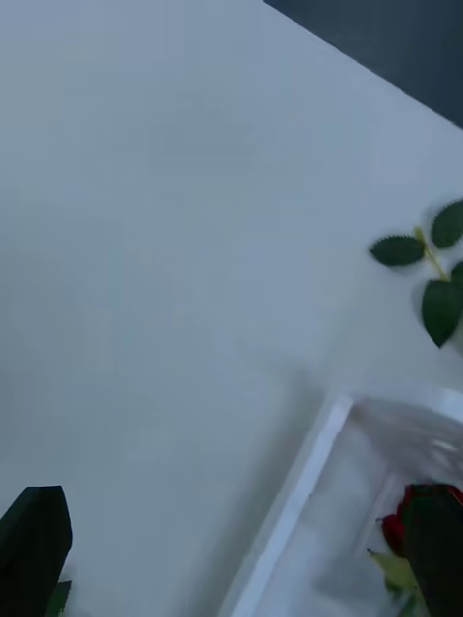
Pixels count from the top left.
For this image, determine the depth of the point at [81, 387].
The camera is 32.9 cm from the point at [81, 387].
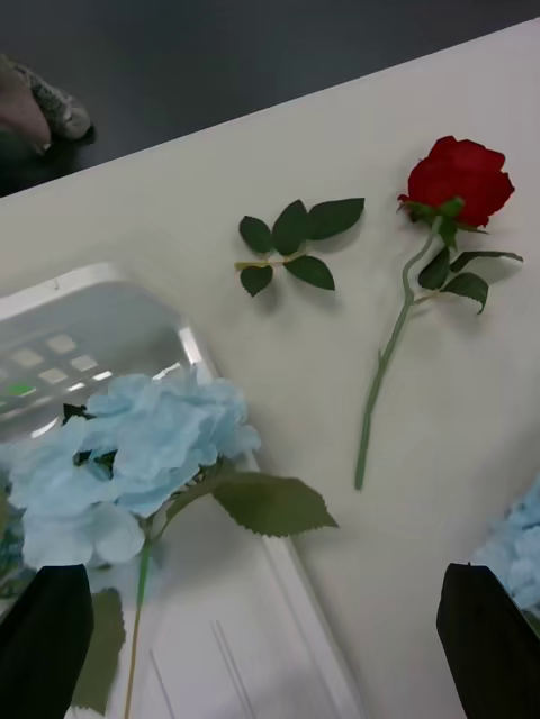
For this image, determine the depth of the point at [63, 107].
The camera is 137.0 cm from the point at [63, 107].
